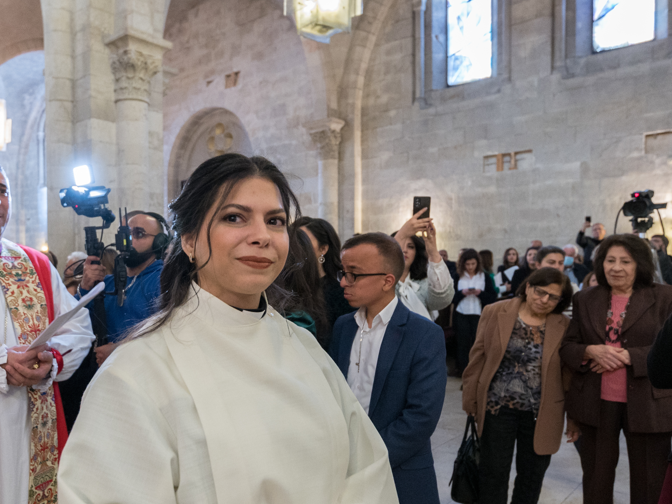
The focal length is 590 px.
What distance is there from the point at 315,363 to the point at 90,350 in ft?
4.70

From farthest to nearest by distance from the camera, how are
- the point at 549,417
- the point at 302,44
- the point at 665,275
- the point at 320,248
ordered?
the point at 302,44, the point at 665,275, the point at 549,417, the point at 320,248

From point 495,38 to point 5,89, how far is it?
55.2 feet

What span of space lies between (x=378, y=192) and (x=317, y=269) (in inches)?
435

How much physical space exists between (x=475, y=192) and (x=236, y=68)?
7225 mm

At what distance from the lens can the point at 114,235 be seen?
587 cm

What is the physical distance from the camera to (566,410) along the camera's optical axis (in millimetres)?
3522

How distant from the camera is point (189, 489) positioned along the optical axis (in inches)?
38.8

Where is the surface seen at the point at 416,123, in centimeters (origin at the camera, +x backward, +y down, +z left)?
(-1276, -262, -153)

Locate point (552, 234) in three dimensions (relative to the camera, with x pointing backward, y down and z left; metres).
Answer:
(-11.29, -0.28, -3.67)

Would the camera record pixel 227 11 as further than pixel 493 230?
Yes

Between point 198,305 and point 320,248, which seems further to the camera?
point 320,248

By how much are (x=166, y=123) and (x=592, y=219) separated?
11401mm

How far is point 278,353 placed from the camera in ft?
3.97

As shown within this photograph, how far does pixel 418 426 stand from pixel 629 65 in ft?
33.6

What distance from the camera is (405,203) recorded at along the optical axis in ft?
41.9

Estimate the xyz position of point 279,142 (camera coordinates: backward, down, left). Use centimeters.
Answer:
(-1452, -266, 146)

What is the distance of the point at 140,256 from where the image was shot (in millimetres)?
2896

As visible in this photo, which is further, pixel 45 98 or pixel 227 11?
pixel 227 11

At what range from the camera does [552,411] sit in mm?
3442

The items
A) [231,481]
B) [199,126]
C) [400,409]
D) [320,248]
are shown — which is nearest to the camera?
[231,481]

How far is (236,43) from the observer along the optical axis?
1536 cm

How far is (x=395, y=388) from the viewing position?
2.17 meters
